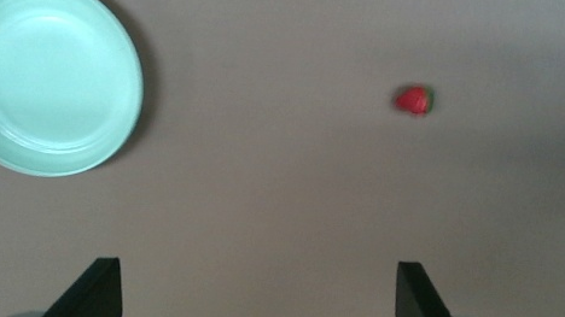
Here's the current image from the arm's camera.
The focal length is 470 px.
### To set a sponge in the same half of the image as the part of the plate at pixel x=36, y=76, should the robot put it in the left or right half?
left

### If the strawberry at pixel x=414, y=99 slid straight toward the gripper, which way would it move across this image, right or left?
left

